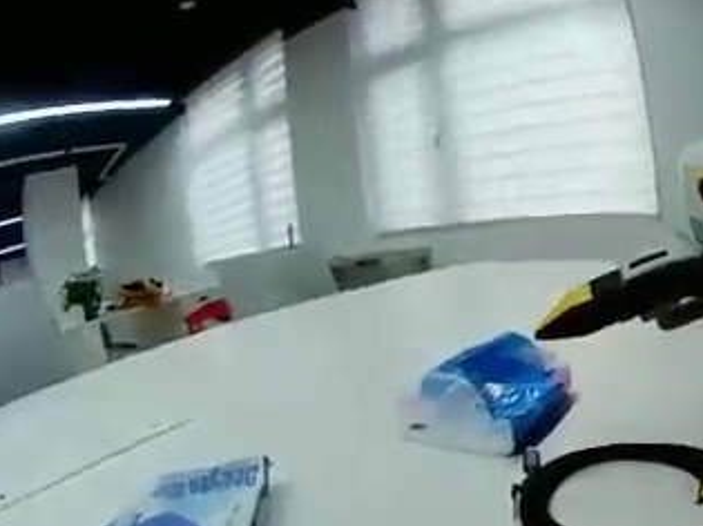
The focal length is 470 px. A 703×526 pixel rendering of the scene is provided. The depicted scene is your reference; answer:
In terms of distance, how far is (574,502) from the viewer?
213 mm

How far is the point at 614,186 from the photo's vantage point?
199.6cm

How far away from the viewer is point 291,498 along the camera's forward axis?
0.277m

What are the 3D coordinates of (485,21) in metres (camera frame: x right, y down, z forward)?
(0.652, -1.406, 2.348)

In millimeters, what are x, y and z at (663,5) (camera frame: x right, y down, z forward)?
(1341, -1364, 1665)

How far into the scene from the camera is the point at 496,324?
681 millimetres

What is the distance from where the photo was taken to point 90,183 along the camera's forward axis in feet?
18.624

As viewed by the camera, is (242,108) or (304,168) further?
(242,108)

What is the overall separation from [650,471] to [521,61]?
2458 millimetres

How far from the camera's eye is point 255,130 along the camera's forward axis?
373.0cm

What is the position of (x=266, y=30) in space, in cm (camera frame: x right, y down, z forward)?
(-77.4, -196.1, 356.6)

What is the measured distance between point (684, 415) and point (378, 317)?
64.4 cm

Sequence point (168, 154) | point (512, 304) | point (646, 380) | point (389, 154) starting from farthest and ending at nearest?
1. point (168, 154)
2. point (389, 154)
3. point (512, 304)
4. point (646, 380)

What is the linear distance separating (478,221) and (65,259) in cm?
477.5

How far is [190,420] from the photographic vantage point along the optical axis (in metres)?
0.470

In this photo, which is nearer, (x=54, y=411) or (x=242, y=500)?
(x=242, y=500)

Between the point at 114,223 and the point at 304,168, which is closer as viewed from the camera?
the point at 304,168

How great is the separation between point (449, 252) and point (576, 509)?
2503mm

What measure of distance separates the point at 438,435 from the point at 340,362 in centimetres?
30.1

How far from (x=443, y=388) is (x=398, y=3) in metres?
2.995

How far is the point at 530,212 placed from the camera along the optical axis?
2.314 metres

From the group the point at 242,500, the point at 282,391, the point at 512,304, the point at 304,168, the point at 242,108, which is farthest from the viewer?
the point at 242,108

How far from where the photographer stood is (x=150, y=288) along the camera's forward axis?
3.179 meters
